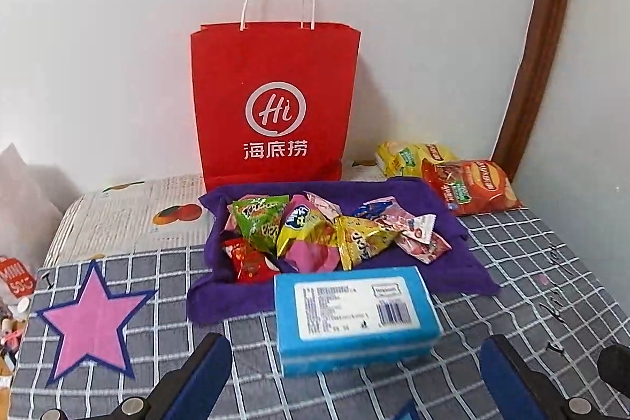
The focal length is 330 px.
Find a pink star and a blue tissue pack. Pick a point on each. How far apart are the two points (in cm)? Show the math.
Pink star: pixel (89, 325), depth ≈ 29.4 cm
Blue tissue pack: pixel (336, 320), depth ≈ 30.0 cm
Gap in the image plane ≈ 30.6 cm
Depth gap = 30.0 - 29.4 = 0.6 cm
Distance = sqrt(gap in the image plane^2 + depth gap^2) = sqrt(30.6^2 + 0.6^2) = 30.6 cm
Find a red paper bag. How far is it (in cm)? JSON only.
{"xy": [270, 85], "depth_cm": 39.5}
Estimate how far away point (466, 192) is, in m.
0.55
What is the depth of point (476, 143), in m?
0.76
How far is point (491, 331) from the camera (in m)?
0.38
